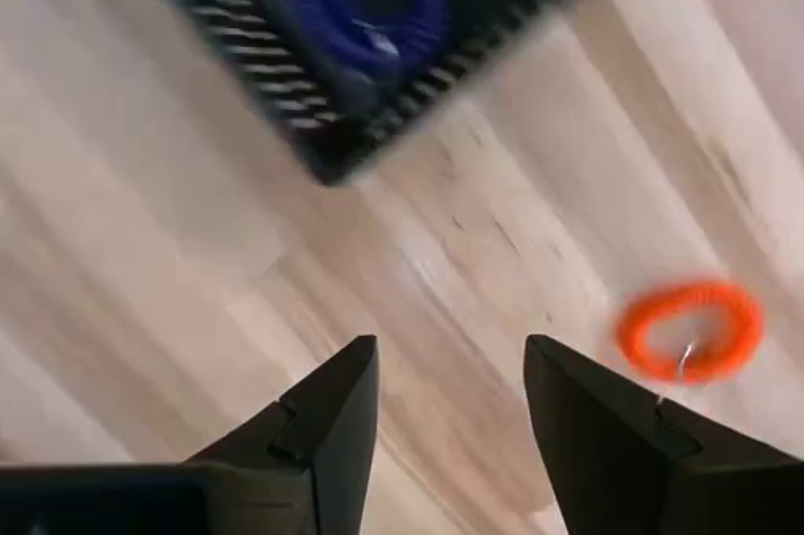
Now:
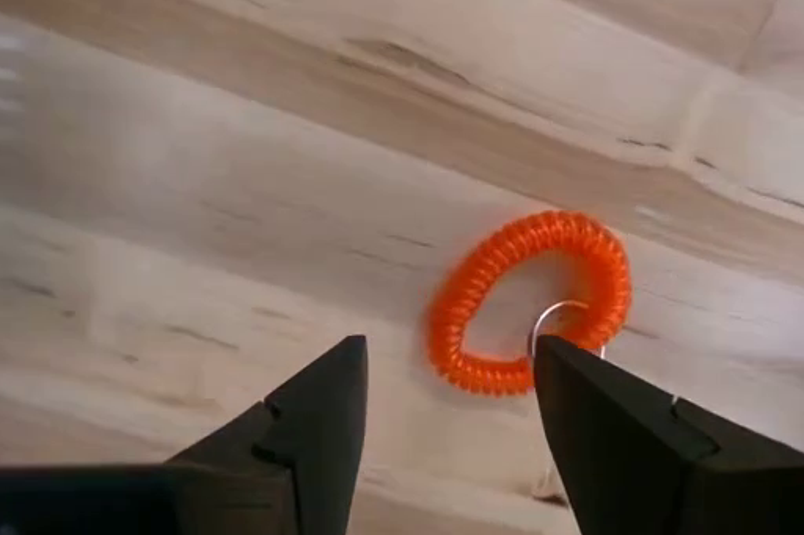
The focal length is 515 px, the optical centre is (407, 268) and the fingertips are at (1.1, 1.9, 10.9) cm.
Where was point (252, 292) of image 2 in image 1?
[552, 225]
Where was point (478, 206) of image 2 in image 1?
[702, 262]
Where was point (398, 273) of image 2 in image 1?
[634, 267]
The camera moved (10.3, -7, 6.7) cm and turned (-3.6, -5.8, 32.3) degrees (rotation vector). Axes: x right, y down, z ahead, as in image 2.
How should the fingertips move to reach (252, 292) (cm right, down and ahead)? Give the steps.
In image 1: (552, 225)
Lens distortion: small
Corrected for the turn = (552, 225) rotated by (3.6, 5.8, -32.3) degrees = (552, 103)
Shift in x = 552 - 252 = 300 px
Pixels from centre = 552 - 407 = 145 px
Depth = (focal length · move right - pixels from centre · move ahead) / shift = (515 · 10.3 - 145 · 6.7) / 300 = (5304.5 - 971.5) / 300 = 4333 / 300 = 14.4 cm
Right of the camera = (x - centre x) · depth / focal length = (252 - 407) · 14.4 / 515 = -4.3 cm
Down from the camera = (y - centre y) · depth / focal length = (292 - 268) · 14.4 / 515 = 0.7 cm
From the fingertips = (right, down, depth) - fingertips = (-4.3, 0.7, 14.4) - (1.1, 1.9, 10.9) = (-5.4, -1.2, 3.5) cm
Between the fingers? no
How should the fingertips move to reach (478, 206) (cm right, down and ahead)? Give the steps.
In image 1: (702, 262)
Lens distortion: small
Corrected for the turn = (702, 262) rotated by (3.6, 5.8, -32.3) degrees = (714, 46)
Shift in x = 714 - 478 = 236 px
Pixels from centre = 714 - 407 = 307 px
Depth = (focal length · move right - pixels from centre · move ahead) / shift = (515 · 10.3 - 307 · 6.7) / 236 = (5304.5 - 2056.9) / 236 = 3247.6 / 236 = 13.8 cm
Right of the camera = (x - centre x) · depth / focal length = (478 - 407) · 13.8 / 515 = 1.9 cm
Down from the camera = (y - centre y) · depth / focal length = (206 - 268) · 13.8 / 515 = -1.7 cm
From the fingertips = (right, down, depth) - fingertips = (1.9, -1.7, 13.8) - (1.1, 1.9, 10.9) = (0.8, -3.6, 2.9) cm
Between the fingers? no
